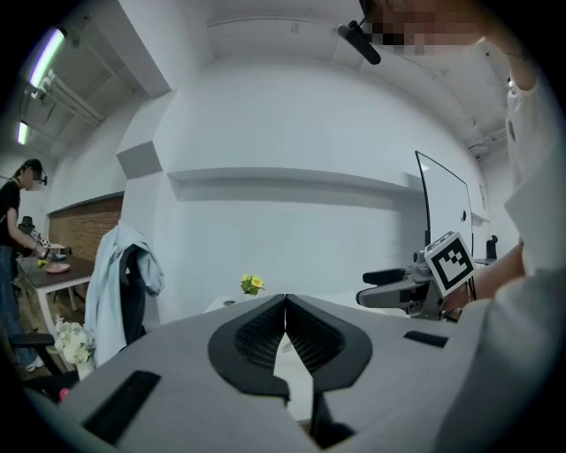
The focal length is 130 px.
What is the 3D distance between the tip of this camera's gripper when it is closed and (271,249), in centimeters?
72.8

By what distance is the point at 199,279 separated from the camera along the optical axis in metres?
0.776

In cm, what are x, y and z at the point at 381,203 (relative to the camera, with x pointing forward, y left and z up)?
(91.0, -78.2, 17.4)

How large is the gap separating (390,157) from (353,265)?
866 mm

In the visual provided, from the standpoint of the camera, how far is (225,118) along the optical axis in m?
0.720

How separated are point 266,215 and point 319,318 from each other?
796mm

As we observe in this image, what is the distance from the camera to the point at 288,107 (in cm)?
76.0

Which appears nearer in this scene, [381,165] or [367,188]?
[381,165]

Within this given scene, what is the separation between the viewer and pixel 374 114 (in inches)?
32.53

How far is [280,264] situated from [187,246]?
647mm

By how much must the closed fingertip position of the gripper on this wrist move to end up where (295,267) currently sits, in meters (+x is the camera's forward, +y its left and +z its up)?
(0.718, -0.074, -0.214)

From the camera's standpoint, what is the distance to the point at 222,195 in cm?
83.5

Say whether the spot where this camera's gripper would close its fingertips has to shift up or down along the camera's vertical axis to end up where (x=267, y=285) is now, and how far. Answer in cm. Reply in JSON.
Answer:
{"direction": "down", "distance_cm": 32.7}

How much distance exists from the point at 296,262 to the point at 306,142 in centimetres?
75.4

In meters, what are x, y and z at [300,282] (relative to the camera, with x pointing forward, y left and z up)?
(0.821, -0.112, -0.369)

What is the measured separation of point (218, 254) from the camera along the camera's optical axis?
80.2 centimetres

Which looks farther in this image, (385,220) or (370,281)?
(385,220)

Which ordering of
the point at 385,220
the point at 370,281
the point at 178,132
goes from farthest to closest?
the point at 385,220 > the point at 178,132 > the point at 370,281

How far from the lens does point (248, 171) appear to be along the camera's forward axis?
0.747 metres

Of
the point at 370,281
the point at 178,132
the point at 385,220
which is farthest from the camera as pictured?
the point at 385,220

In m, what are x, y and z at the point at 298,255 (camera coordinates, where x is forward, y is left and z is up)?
(0.836, -0.099, -0.188)

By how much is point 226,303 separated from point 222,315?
0.662 meters

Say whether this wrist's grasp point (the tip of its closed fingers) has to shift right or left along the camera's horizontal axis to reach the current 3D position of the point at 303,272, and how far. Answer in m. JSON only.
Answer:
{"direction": "right", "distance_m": 0.127}

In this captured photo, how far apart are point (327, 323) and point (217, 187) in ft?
3.158

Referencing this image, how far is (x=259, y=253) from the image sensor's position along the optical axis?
2.692 ft

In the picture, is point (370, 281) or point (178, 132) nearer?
point (370, 281)

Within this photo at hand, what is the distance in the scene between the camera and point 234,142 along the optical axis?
706 mm
